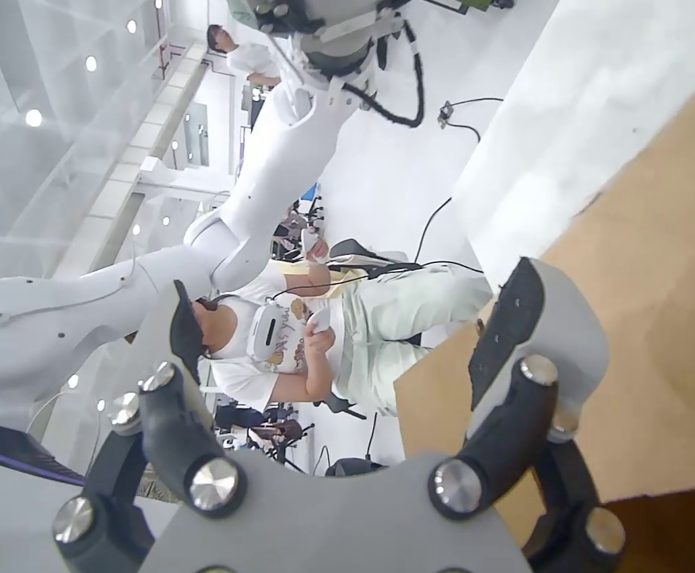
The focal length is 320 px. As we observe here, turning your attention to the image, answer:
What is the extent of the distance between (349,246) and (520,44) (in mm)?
1098

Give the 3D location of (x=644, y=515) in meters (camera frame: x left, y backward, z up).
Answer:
(-0.164, -0.166, -0.128)

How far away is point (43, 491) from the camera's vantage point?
24.6 cm

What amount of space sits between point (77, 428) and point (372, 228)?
11.148 ft

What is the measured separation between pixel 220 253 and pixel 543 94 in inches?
17.97

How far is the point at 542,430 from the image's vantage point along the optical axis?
0.07 meters

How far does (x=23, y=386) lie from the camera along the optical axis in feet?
1.00

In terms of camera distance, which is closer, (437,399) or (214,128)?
(437,399)

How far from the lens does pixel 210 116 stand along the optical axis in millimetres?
4693

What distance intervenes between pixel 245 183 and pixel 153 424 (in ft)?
1.22

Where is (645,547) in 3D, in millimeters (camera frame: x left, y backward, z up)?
(-159, -158, -141)

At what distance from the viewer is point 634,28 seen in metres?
0.24

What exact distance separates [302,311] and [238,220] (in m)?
0.65

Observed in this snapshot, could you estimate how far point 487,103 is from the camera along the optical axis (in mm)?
1365

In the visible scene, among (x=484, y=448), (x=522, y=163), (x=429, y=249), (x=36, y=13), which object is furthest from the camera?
(x=36, y=13)

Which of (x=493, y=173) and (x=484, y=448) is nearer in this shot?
(x=484, y=448)

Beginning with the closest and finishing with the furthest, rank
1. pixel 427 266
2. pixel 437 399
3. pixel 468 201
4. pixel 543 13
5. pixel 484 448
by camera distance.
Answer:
pixel 484 448
pixel 437 399
pixel 468 201
pixel 427 266
pixel 543 13

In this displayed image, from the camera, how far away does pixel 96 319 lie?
35.4cm

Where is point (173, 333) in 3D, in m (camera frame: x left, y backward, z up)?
(0.052, -0.095, -0.014)

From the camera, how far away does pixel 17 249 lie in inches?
134.63

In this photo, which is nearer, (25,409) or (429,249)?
(25,409)

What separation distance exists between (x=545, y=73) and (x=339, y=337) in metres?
0.81

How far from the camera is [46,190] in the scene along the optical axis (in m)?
3.70
